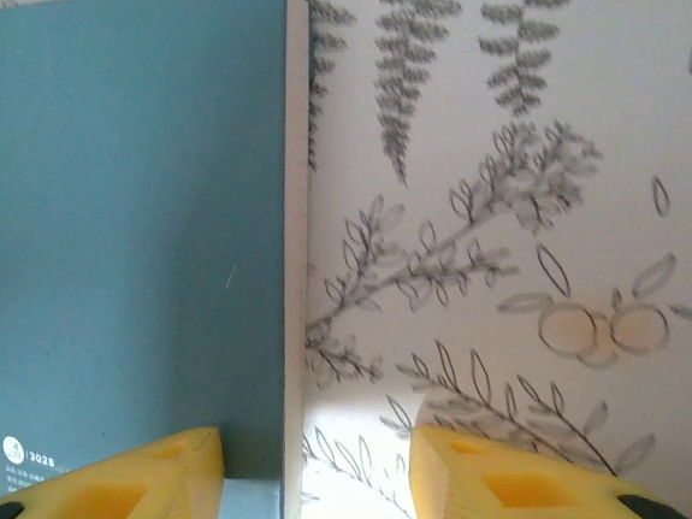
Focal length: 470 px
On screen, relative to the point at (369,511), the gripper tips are higher.
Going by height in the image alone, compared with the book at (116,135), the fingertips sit lower.
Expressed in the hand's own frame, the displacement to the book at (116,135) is 1.5 inches to the left, 2.2 inches up and 0.9 inches forward.
